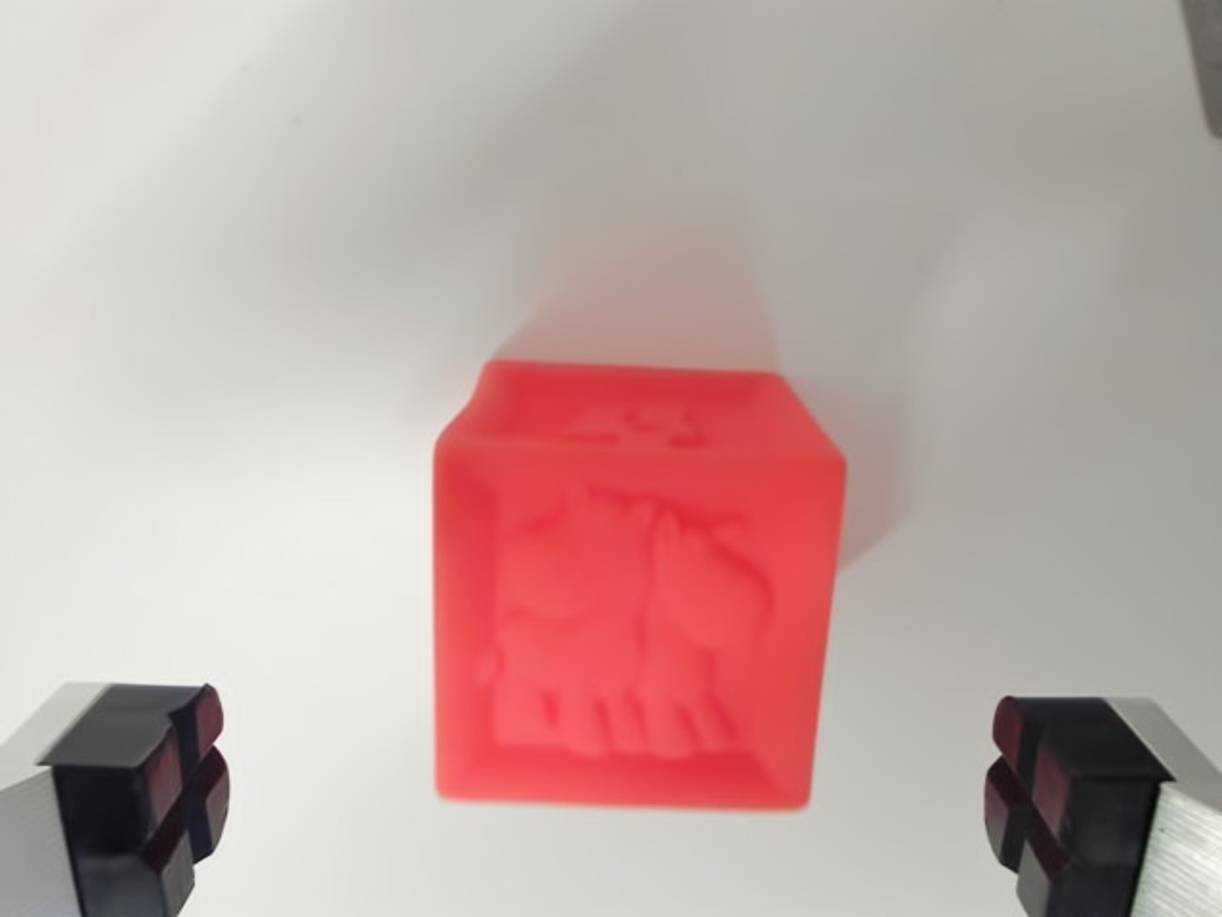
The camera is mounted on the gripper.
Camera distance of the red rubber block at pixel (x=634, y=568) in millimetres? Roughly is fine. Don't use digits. One hundred thirty-two millimetres.
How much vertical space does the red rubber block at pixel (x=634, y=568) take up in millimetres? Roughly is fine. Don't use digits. Fifty-four millimetres.
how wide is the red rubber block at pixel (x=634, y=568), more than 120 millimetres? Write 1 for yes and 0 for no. 0
